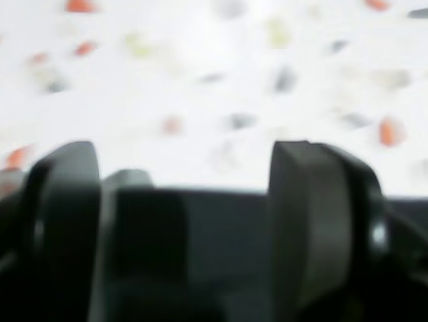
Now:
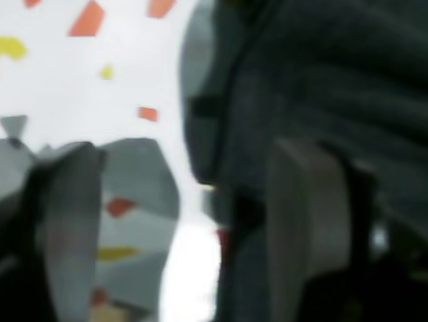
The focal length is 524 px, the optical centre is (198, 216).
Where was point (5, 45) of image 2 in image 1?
out of view
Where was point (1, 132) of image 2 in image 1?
out of view
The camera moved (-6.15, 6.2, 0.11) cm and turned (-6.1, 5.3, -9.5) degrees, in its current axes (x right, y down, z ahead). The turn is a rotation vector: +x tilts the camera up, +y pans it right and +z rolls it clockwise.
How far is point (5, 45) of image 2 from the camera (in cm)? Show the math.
Match in image 1: out of view, so can't triangulate
Depth: about 16.0 cm
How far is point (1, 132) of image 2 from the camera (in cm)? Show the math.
Match in image 1: out of view, so can't triangulate
Depth: about 15.8 cm
